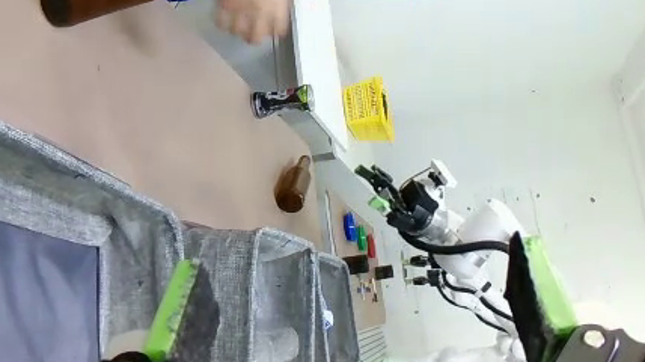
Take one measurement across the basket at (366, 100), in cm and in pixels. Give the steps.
Real span: about 28.2 cm
Edges: (361, 81), (373, 141)
Span in the image = sqrt((373 - 361)^2 + (141 - 81)^2) = 61 px
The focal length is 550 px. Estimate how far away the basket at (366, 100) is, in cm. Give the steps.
Depth = focal length * real span / span in the image = 550 * 28.2 / 61 = 254.3 cm
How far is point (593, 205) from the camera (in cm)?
348.4
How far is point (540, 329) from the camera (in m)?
0.109
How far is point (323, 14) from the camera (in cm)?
193.9
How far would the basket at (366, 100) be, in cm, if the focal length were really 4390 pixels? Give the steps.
Depth = focal length * real span / span in the image = 4390 * 28.2 / 61 = 2029.5 cm
